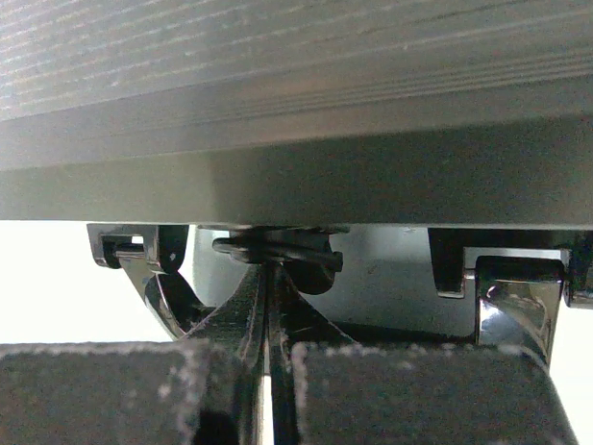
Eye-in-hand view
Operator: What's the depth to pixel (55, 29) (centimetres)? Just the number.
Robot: 7.7
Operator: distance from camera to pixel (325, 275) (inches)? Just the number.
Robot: 5.1
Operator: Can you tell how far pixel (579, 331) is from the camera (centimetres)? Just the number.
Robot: 12.6
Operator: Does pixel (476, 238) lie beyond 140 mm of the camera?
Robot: no
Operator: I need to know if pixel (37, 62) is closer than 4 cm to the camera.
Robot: no
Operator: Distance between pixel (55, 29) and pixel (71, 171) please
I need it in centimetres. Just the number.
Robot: 2.8
